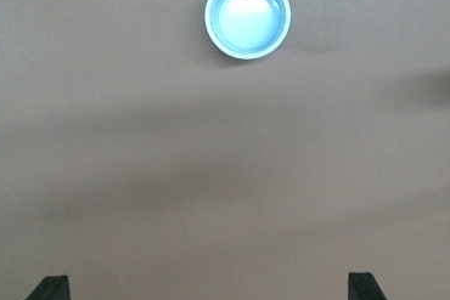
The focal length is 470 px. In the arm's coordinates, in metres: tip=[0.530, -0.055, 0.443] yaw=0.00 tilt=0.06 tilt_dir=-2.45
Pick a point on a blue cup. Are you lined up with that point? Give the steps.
Blue cup: pixel (249, 16)
Going straight down, the gripper lands at: (245, 104)
Gap right in the picture ≈ 0.007 m
Gap up in the picture ≈ 0.111 m
Picture right, in the arm's axes = (cos(yaw), sin(yaw)) = (cos(0.00), sin(0.00)) = (1.000, 0.000)
Picture up, in the arm's axes = (-sin(yaw), cos(yaw)) = (0.000, 1.000)
Move = gap right × picture right + gap up × picture up = 0.007 × (1.000, 0.000) + 0.111 × (0.000, 1.000) = (0.007, 0.111) m
Goal = tip + move = (0.530, -0.055) + (0.007, 0.111) = (0.537, 0.056) m
Length of the move = √(0.007² + 0.111²) = 0.111 m
Lined up (within 0.02 m)? 0.111 ≥ 0.02, so no
